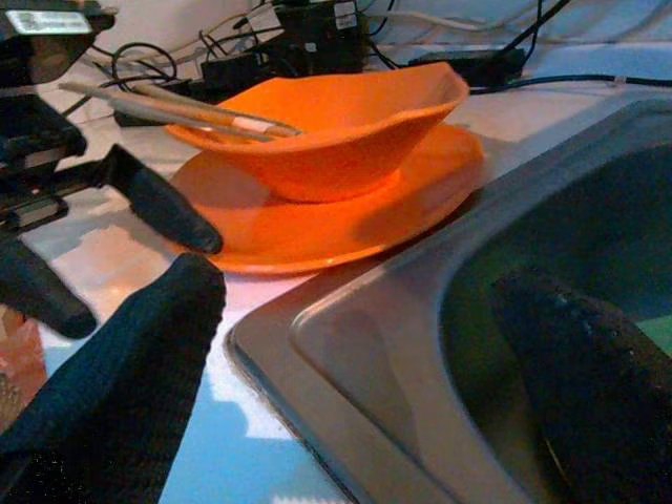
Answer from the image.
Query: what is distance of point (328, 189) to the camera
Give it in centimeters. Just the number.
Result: 25.9
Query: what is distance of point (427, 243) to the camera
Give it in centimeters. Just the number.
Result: 22.5
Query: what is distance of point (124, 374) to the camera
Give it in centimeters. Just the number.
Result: 6.2
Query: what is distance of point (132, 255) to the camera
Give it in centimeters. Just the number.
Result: 26.2
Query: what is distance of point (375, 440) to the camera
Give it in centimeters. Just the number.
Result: 13.0
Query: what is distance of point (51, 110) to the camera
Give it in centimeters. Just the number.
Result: 21.6
